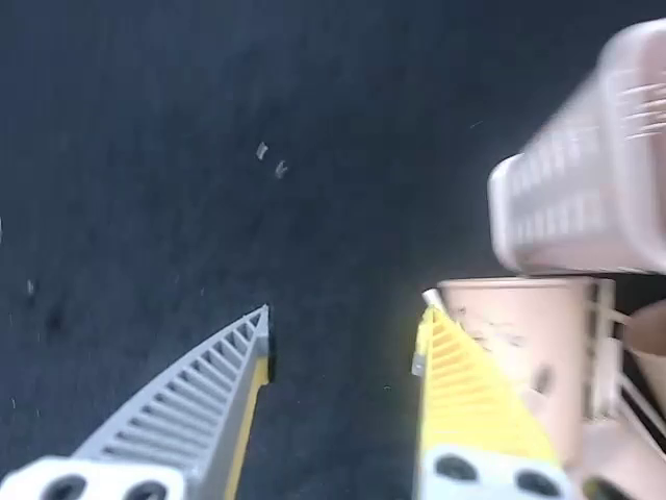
- i need the depth for pixel <186, 467>
I need it in inches. Leave out the unit.
= 3.0
- How far into the scene is pixel <592, 413>, counting from the camera, in inches? Leave out the unit.
= 10.8
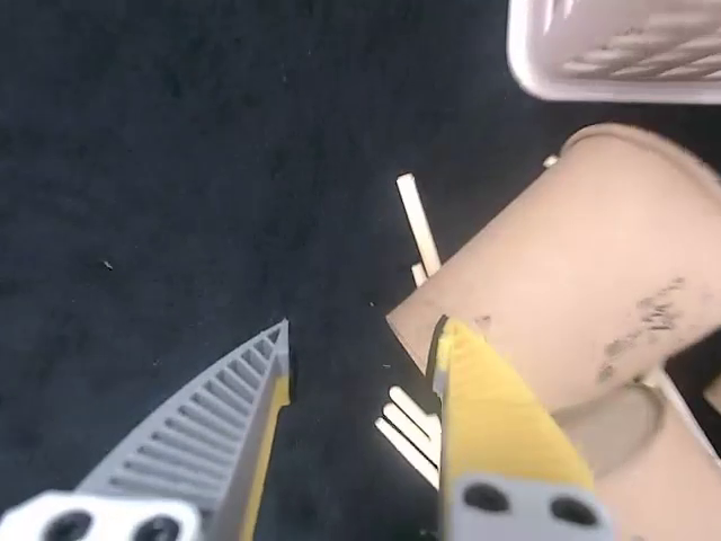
- i need the depth for pixel <20, 69>
I need it in inches. Leave out the unit.
= 7.7
- How far into the scene is pixel <130, 144>, counting from the camera, in inches? Leave out the unit.
= 7.8
